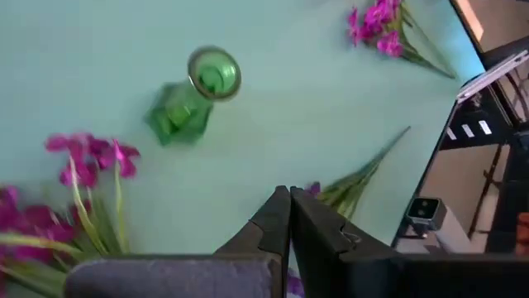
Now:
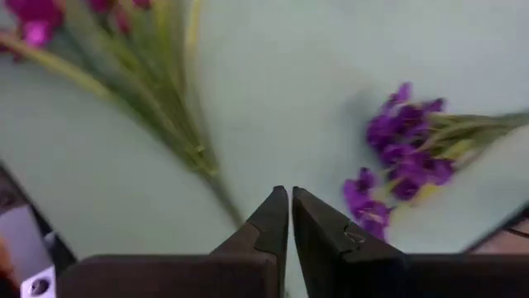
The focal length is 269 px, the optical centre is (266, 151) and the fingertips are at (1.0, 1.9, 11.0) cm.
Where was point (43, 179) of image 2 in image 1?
out of view
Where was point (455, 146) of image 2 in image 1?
[339, 208]
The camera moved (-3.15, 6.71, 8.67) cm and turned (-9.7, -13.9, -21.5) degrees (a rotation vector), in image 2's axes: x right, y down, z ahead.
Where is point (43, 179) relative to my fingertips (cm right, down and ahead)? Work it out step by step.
Same point in image 1: out of view, so can't triangulate
Depth ≈ 18.4 cm
Right of the camera ≈ -15.5 cm
Down from the camera ≈ 1.9 cm
Offset = (right, down, depth) - fingertips = (-15.5, 1.9, 18.4) - (1.0, 1.9, 11.0) = (-16.5, 0.0, 7.4) cm
Between the fingers? no
